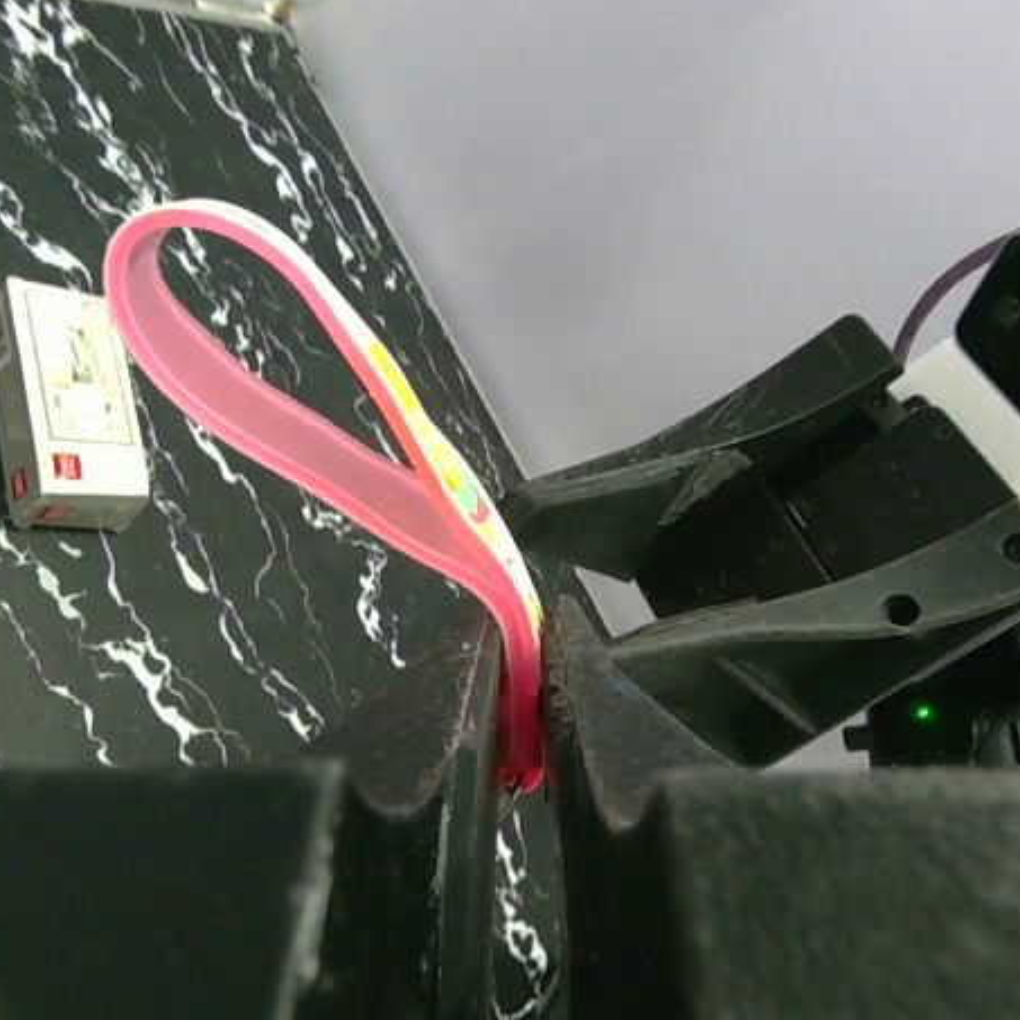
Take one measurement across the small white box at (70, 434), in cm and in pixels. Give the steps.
True span ≈ 11.9 cm
Edges: (48, 286), (84, 528)
Apparent span = √((84 - 48)² + (528 - 286)²) = 245 px
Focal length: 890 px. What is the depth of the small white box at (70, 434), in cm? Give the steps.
Depth = focal length · true span / apparent span = 890 · 11.9 / 245 = 43.2 cm
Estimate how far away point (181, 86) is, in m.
0.609
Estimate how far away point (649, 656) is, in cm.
19.0
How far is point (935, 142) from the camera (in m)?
0.604
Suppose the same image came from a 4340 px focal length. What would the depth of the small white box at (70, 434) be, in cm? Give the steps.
Depth = focal length · true span / apparent span = 4340 · 11.9 / 245 = 210.8 cm
